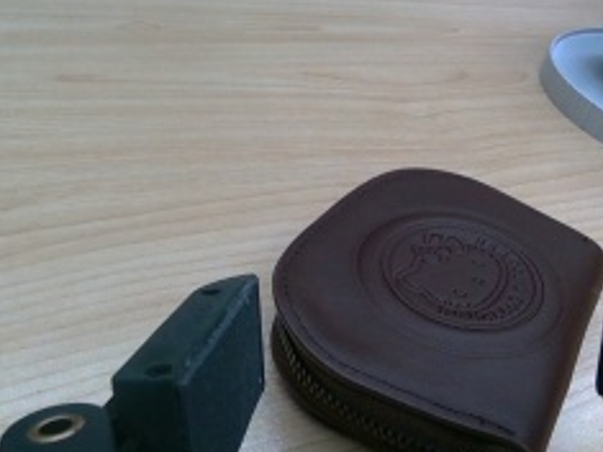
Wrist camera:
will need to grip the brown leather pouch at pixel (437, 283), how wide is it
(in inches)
around 3.3 inches
